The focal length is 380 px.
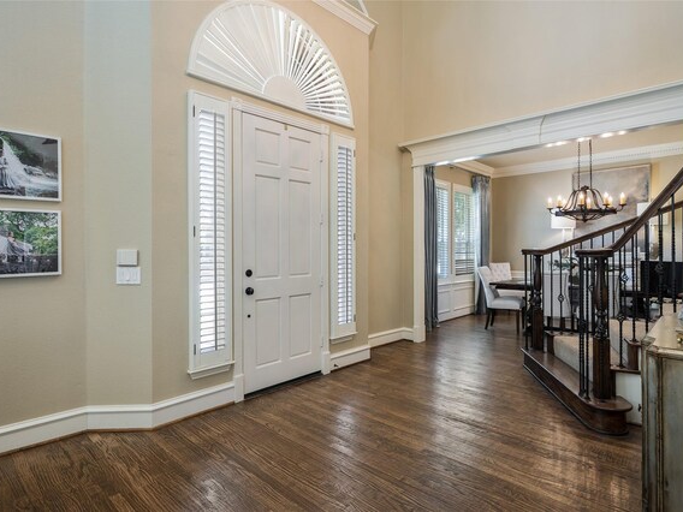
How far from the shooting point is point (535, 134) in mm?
4170

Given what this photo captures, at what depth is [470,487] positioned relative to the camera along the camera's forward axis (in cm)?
208

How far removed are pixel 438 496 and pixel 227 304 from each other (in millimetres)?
2128

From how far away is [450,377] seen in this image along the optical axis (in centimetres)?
389

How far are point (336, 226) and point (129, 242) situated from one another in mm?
2045

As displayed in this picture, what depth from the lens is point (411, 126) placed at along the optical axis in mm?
5404

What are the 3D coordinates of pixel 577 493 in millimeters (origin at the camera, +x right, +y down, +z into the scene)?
(1271, 1276, 2006)

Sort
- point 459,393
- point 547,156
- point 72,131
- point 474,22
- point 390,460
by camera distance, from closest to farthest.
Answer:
1. point 390,460
2. point 72,131
3. point 459,393
4. point 474,22
5. point 547,156

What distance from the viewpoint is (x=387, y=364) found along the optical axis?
14.4 feet

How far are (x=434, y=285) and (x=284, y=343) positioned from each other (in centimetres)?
321

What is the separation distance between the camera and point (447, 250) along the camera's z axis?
23.5 ft

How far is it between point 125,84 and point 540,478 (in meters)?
3.82

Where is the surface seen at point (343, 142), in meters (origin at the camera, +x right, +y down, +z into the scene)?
(0.02, -1.29, 4.30)

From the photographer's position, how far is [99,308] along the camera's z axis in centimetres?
286

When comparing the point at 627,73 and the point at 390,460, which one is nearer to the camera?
the point at 390,460

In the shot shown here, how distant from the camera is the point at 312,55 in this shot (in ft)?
13.2

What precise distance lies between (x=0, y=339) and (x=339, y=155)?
10.8 ft

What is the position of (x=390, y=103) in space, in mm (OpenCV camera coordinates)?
(687, -2129, 5290)

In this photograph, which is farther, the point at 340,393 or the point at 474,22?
the point at 474,22

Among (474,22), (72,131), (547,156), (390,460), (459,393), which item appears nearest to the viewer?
(390,460)

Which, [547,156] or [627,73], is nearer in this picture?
[627,73]

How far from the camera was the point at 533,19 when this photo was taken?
4290 mm

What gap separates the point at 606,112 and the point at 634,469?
3.22 metres
